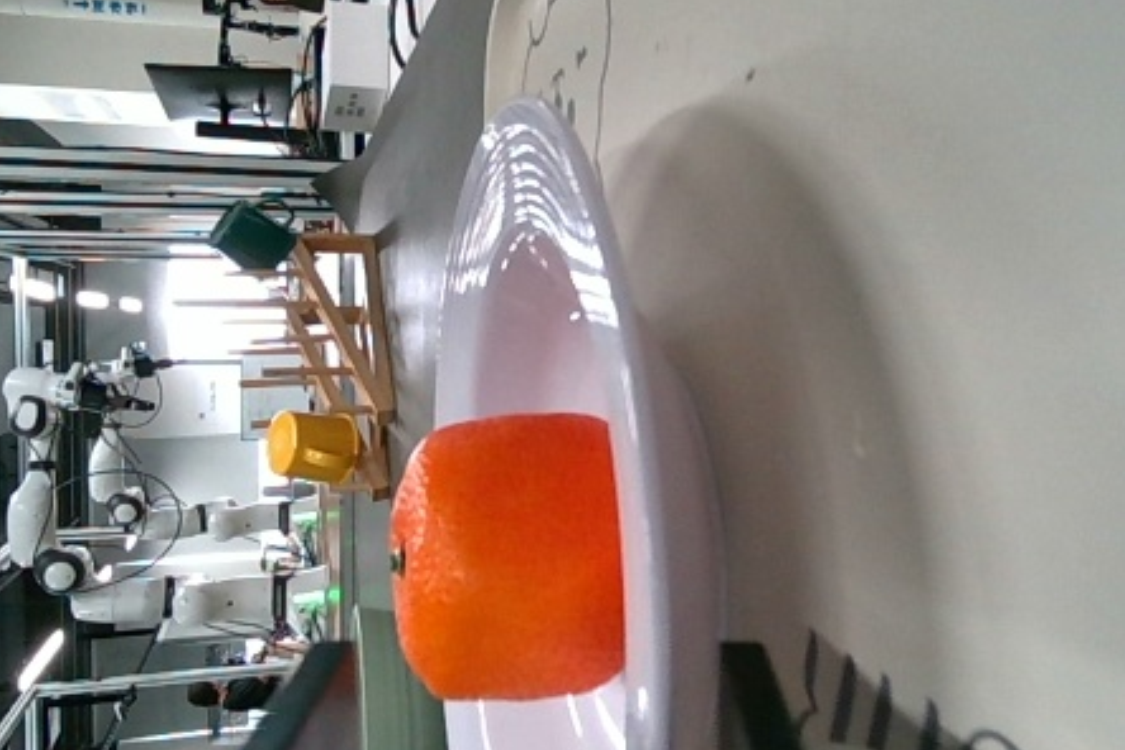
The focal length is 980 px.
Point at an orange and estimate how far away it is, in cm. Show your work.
Position in the image: (510, 553)
Edges: (502, 417), (512, 700)
Size in the image = √((512 - 502)² + (700 - 417)²) = 283 px
True size ≈ 6.2 cm
Distance from the camera = focal length × true size / size in the image = 980 × 6.2 / 283 = 21.5 cm
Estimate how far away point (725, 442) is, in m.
0.199
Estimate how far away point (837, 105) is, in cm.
15.7
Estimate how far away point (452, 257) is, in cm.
30.9
